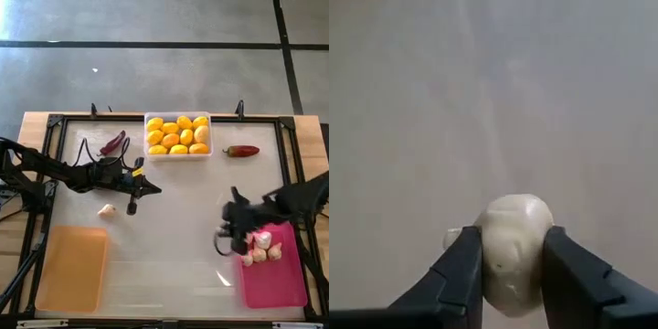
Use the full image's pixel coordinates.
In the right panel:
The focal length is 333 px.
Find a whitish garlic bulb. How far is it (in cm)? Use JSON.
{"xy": [511, 231], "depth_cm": 9.4}
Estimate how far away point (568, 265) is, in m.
0.079
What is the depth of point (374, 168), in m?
0.253
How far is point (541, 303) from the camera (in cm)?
10.0
